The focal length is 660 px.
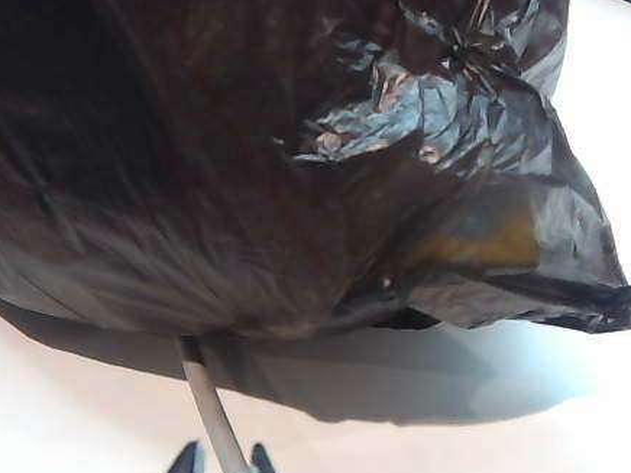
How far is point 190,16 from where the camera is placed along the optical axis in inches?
5.34

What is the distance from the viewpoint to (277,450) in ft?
0.671

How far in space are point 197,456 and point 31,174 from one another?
9.4cm

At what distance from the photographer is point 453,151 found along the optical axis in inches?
5.30

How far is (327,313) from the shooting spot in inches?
6.29

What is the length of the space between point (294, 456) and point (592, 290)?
0.099 metres

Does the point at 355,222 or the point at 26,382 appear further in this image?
the point at 26,382

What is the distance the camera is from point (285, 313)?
165 mm

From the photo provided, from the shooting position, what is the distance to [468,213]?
0.454ft

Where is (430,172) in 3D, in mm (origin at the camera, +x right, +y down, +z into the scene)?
(23, -13, 135)

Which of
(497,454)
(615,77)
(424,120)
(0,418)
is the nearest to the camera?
(424,120)

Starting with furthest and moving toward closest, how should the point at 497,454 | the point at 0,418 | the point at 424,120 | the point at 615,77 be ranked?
the point at 615,77 > the point at 0,418 > the point at 497,454 > the point at 424,120

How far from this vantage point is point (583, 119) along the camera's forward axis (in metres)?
0.287

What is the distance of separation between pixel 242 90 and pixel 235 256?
0.040 meters

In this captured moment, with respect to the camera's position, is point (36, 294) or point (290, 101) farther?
point (36, 294)

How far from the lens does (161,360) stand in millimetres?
233

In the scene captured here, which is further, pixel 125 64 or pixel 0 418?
pixel 0 418

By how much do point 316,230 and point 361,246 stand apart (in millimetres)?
10

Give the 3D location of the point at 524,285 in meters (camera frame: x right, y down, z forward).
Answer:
(0.046, 0.011, 0.149)

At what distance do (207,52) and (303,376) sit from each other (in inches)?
4.75

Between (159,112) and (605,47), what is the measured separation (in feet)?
0.833

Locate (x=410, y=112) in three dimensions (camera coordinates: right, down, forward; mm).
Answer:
(20, -26, 136)

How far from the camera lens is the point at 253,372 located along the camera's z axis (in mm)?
224
